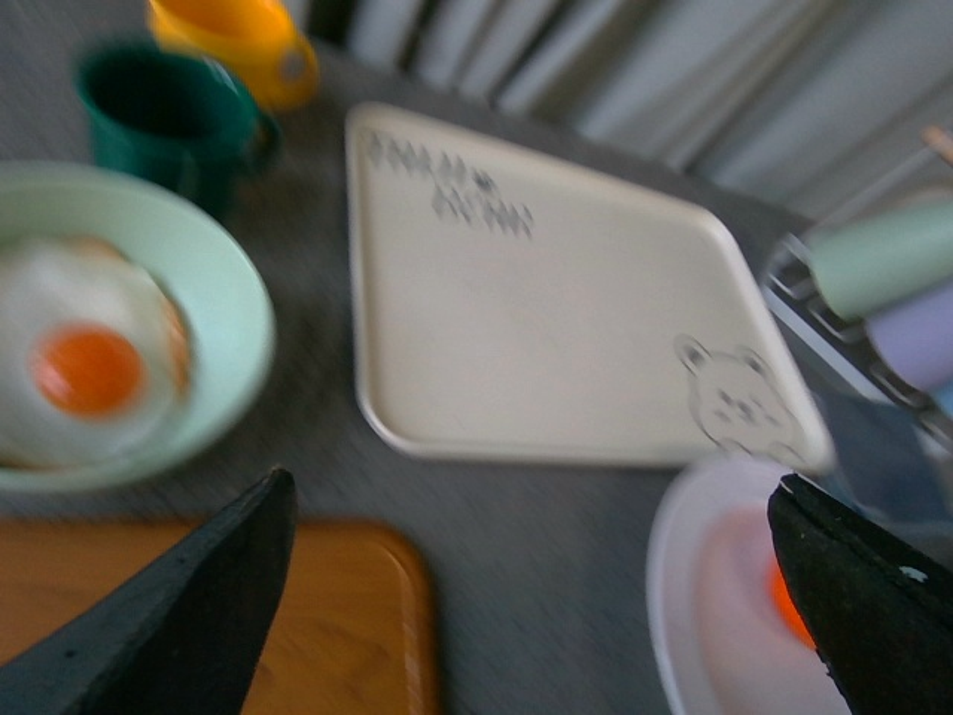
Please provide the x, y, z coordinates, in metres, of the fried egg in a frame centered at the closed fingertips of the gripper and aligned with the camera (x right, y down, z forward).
(-0.105, -0.041, 0.146)
